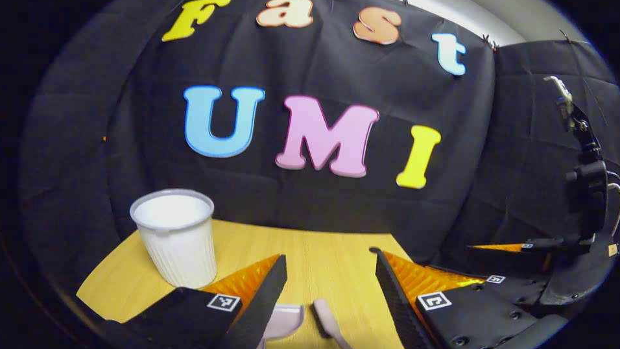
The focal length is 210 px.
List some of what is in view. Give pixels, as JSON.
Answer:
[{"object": "table", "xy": [329, 257]}, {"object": "pale lilac plastic dustpan", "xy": [282, 320]}, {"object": "bin", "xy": [176, 244]}]

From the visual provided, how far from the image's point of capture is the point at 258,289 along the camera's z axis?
0.088 m

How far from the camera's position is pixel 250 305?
7.1 cm

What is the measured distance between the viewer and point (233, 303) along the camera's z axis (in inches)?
2.60

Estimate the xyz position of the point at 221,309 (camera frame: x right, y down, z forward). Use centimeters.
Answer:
(-3.7, 6.0, 6.0)

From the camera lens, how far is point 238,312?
0.063 m

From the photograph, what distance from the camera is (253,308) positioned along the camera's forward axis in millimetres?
75

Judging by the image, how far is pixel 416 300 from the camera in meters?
0.063

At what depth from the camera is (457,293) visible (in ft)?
0.185

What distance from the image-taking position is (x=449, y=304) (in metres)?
0.051

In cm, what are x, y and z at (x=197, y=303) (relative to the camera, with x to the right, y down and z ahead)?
(-4.9, 6.0, 6.1)
